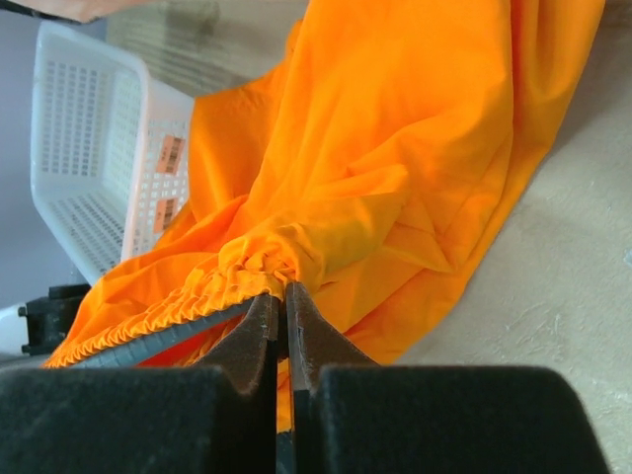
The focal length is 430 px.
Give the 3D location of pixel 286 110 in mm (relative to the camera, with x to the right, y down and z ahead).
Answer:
(-22, -95, 324)

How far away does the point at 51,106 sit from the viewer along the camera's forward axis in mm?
605

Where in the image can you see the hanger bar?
[161, 341]

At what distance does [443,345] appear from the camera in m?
0.316

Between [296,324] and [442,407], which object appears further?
[296,324]

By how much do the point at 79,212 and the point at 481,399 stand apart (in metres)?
0.682

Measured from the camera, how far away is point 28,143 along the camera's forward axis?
68.6 centimetres

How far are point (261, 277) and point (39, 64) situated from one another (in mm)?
620

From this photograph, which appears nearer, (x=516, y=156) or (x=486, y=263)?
(x=516, y=156)

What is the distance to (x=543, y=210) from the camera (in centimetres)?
26.7

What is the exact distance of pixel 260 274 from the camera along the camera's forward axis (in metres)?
0.152

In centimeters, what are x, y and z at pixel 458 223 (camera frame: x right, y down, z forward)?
(8.8, -0.8, 27.2)

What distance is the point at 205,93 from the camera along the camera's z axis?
489 millimetres

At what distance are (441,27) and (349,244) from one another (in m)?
0.138

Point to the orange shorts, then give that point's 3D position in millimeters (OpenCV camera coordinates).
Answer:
(288,261), at (-10, 9, 161)

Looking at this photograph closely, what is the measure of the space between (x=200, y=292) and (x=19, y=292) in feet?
2.653

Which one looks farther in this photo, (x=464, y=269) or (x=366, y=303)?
(x=464, y=269)

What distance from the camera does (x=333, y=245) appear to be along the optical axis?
188mm

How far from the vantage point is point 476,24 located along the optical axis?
226 millimetres
